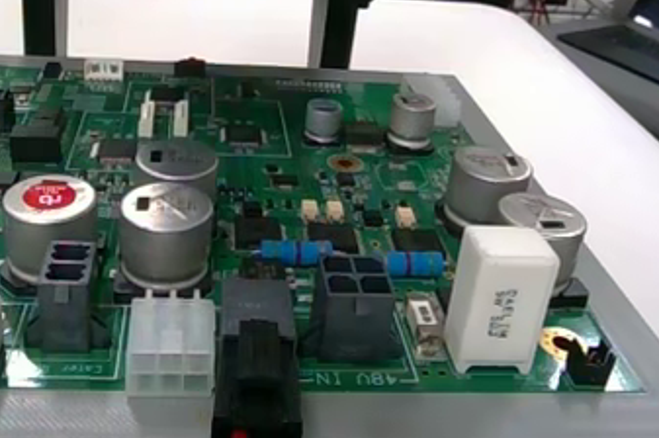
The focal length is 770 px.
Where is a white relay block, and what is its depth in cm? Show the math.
Position in the image: (501, 296)
Opposite edges: (488, 367), (515, 229)
Size in the image = sqrt((515 - 488)**2 + (367 - 229)**2) = 141 px
True size ~ 2.5 cm
Distance from the camera = focal length * true size / size in the image = 770 * 2.5 / 141 = 13.7 cm
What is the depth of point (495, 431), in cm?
12.2
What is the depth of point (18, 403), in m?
0.124
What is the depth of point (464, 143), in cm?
22.2
